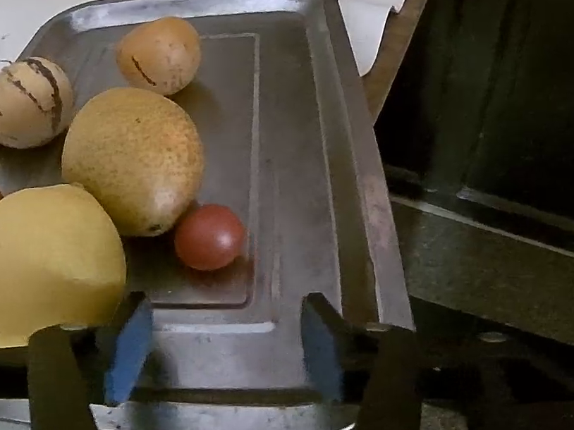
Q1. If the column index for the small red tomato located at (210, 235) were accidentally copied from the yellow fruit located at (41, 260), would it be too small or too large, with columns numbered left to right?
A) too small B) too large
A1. A

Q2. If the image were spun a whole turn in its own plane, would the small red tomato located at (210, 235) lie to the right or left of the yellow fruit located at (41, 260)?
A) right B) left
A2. A

